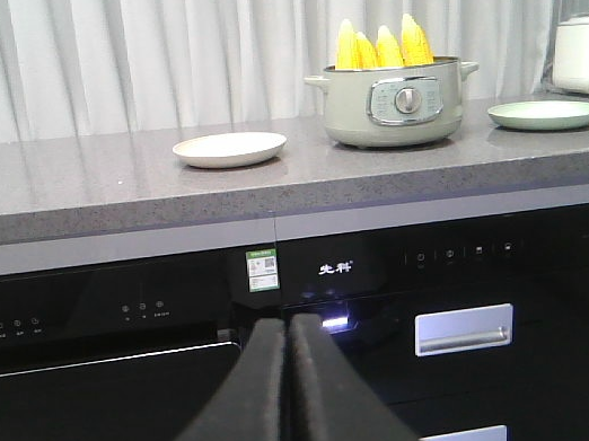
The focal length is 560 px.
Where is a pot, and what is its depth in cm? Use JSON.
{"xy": [385, 107], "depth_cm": 91.6}
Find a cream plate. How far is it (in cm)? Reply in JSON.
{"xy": [222, 147], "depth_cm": 98.3}
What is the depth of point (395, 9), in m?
1.410
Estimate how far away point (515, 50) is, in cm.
147.2
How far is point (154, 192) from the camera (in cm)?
79.7
